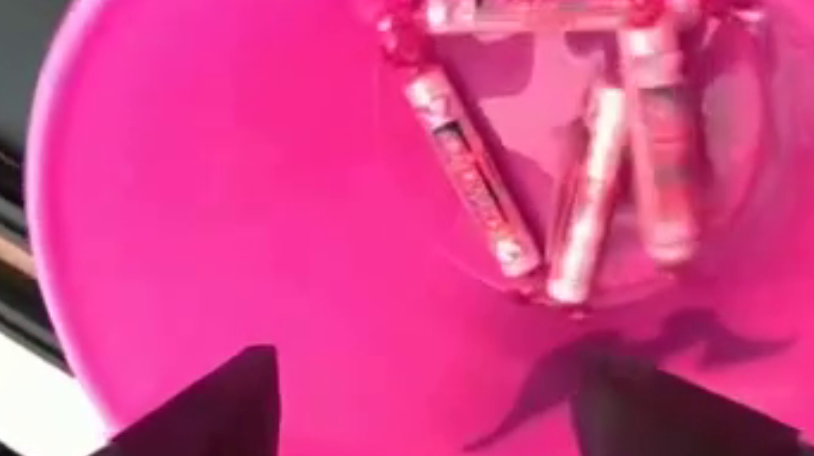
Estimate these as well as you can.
(1) Quick one: lateral offset from the jaws to the magenta-pink bucket located at (239, 189) (millimeters)? A rough figure will do.
Solution: 36 to the left
(2) How far should I advance the hand so its fingertips are level with the magenta-pink bucket located at (239, 189) (millimeters)? A rough figure will do. Leave out the unit.
Solution: 72
(3) In the wrist-mounted camera's frame, is an up or a down shift needed to point at the magenta-pink bucket located at (239, 189)?
Solution: up
